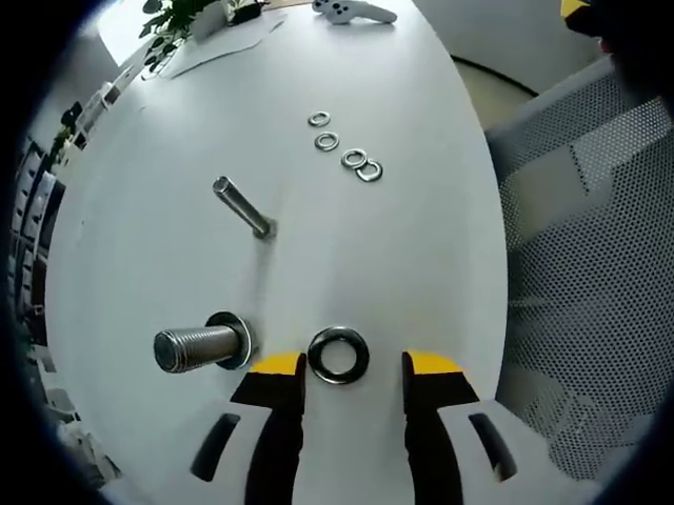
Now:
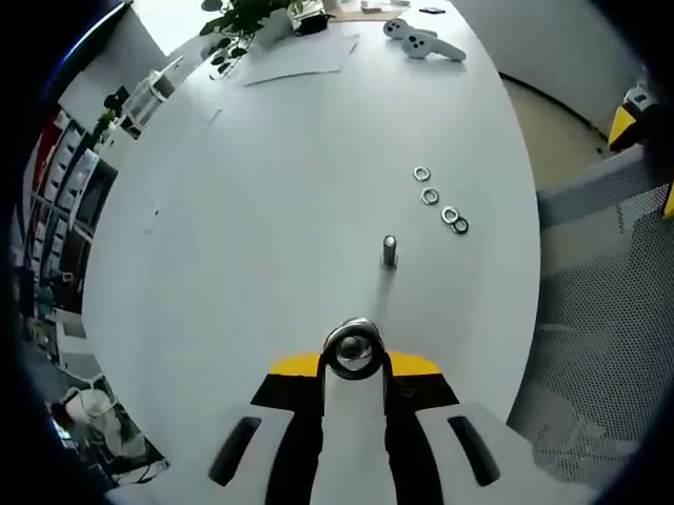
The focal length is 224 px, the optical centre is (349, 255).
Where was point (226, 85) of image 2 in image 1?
[156, 82]
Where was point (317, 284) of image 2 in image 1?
[191, 268]
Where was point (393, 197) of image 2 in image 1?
[281, 149]
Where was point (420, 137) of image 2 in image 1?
[326, 85]
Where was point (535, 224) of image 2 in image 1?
[487, 166]
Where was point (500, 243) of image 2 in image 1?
[436, 188]
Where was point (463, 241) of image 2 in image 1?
[377, 188]
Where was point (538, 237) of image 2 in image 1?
[495, 184]
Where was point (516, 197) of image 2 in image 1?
[455, 134]
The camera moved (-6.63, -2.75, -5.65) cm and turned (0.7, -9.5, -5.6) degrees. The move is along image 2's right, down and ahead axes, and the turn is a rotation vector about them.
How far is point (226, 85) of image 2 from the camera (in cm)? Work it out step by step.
Same point in image 1: (156, 82)
Lens distortion: too large to triangulate
Depth by eye ≈ 39.0 cm
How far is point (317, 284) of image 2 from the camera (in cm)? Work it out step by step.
Same point in image 1: (191, 268)
Lens distortion: too large to triangulate
Depth by eye ≈ 21.6 cm
